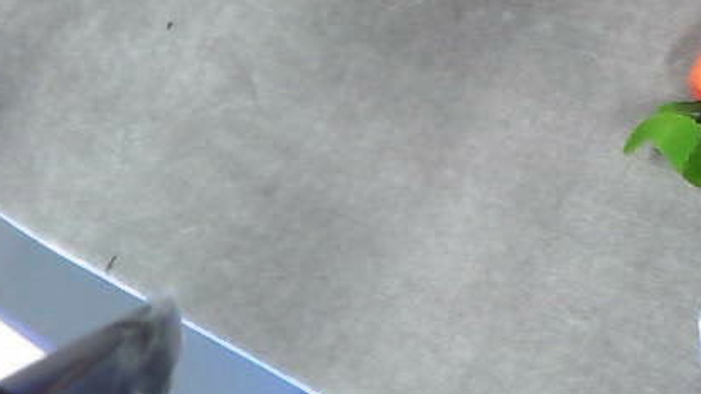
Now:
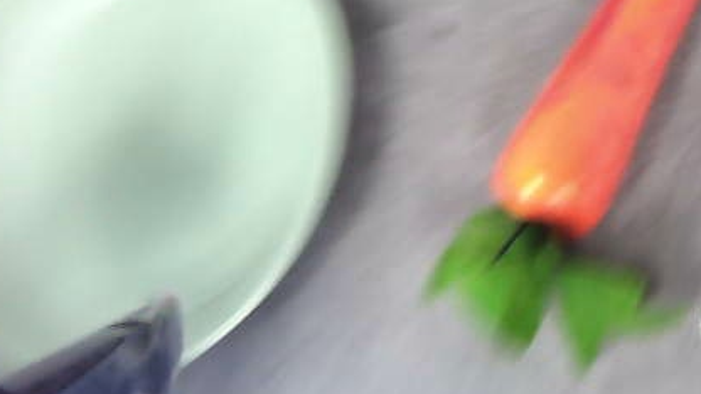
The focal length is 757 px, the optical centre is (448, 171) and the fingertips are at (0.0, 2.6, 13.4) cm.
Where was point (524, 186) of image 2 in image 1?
out of view
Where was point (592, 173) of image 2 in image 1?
out of view
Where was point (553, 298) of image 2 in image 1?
out of view
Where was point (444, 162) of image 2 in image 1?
[642, 76]
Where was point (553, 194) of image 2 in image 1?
out of view
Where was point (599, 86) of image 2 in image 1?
out of view
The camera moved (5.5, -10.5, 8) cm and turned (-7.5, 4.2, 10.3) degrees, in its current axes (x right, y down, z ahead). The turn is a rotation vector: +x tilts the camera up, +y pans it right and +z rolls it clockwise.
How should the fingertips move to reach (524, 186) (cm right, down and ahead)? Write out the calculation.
In image 1: out of view, so can't triangulate
Depth by eye ≈ 24.6 cm
Right of the camera = (x - centre x) · depth / focal length = (524 - 448) · 24.6 / 757 = 2.5 cm
Down from the camera = (y - centre y) · depth / focal length = (186 - 171) · 24.6 / 757 = 0.5 cm
From the fingertips = (right, down, depth) - fingertips = (2.5, 0.5, 24.6) - (0.0, 2.6, 13.4) = (2.5, -2.1, 11.2) cm
Would closing now pinch that exact spot? no
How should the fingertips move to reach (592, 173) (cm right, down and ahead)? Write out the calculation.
In image 1: out of view, so can't triangulate
Depth by eye ≈ 24.3 cm
Right of the camera = (x - centre x) · depth / focal length = (592 - 448) · 24.3 / 757 = 4.6 cm
Down from the camera = (y - centre y) · depth / focal length = (173 - 171) · 24.3 / 757 = 0.1 cm
From the fingertips = (right, down, depth) - fingertips = (4.6, 0.1, 24.3) - (0.0, 2.6, 13.4) = (4.6, -2.5, 10.9) cm
Would closing now pinch that exact spot? no
